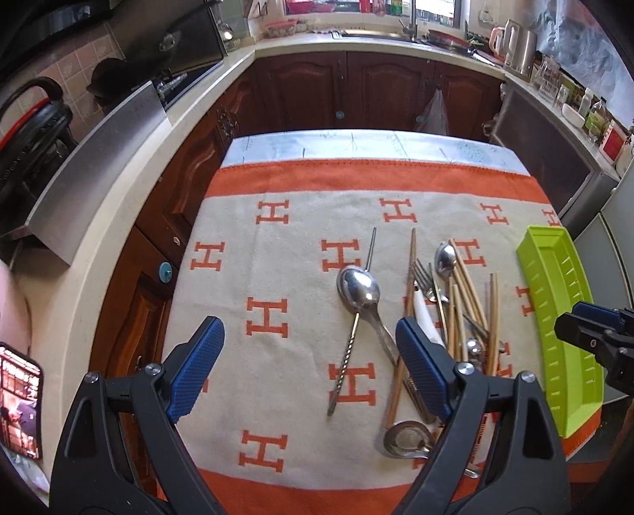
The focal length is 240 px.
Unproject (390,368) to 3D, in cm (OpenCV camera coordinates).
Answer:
(8.1, 12.1, 21.6)

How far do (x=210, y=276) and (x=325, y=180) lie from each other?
21.8 centimetres

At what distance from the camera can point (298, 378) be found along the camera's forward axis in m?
0.22

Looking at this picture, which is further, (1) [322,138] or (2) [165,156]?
(1) [322,138]

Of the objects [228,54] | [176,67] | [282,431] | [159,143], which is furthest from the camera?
[228,54]

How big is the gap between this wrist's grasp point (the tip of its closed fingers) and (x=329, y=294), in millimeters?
138

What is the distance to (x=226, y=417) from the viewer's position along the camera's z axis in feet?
0.65

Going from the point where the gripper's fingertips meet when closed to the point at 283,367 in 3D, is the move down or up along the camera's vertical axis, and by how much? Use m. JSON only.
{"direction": "down", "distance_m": 0.085}

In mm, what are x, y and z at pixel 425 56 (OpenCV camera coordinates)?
(446, -745, 645)

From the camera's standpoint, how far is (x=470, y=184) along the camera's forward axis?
13.55 inches

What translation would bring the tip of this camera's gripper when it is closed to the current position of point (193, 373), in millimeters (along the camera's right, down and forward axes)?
(-46, 14, -51)

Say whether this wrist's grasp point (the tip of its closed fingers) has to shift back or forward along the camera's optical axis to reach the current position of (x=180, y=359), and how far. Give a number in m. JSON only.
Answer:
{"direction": "back", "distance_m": 0.053}

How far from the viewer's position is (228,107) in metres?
0.59

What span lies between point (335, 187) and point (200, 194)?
12.53 inches

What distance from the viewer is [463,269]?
0.26 m

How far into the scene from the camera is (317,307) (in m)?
0.26

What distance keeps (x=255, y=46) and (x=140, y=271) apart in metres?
0.96

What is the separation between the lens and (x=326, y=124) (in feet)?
3.20

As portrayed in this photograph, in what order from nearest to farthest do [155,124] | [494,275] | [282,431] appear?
1. [282,431]
2. [494,275]
3. [155,124]

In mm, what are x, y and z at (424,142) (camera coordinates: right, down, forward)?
(230, -215, 420)

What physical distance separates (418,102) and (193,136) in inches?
35.61

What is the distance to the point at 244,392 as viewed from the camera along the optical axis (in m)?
0.21

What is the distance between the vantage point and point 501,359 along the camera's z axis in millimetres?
198

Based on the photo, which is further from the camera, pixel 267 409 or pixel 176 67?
pixel 176 67

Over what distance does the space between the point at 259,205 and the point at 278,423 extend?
28.2cm

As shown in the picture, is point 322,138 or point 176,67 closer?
point 322,138

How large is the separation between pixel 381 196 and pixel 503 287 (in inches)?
8.59
